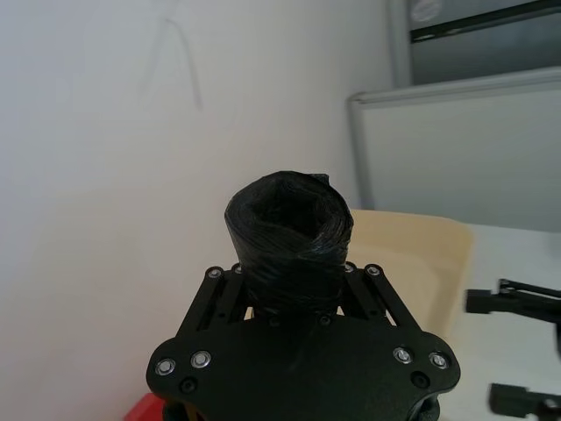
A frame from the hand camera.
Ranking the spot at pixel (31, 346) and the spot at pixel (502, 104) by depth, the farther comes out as the spot at pixel (502, 104).
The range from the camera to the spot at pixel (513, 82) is 64.7 cm.
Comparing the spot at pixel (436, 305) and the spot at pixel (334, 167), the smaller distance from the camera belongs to the spot at pixel (436, 305).
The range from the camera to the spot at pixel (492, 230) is 73.8 cm.
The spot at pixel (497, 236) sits 71.7 cm from the camera.
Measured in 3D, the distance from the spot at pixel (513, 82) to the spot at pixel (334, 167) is 38.1 cm.
